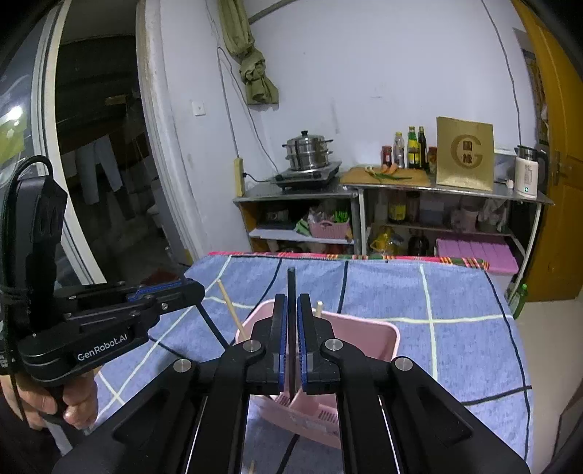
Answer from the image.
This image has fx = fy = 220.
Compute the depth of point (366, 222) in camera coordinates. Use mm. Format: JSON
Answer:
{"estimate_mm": 1137}
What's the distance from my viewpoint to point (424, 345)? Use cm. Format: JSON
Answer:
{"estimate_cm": 27.3}
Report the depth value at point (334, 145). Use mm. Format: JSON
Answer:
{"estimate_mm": 1374}
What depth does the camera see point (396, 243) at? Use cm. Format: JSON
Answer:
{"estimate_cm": 136.5}
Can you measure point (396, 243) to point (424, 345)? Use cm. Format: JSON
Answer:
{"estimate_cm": 121.0}
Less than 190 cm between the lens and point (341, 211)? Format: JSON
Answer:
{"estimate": true}
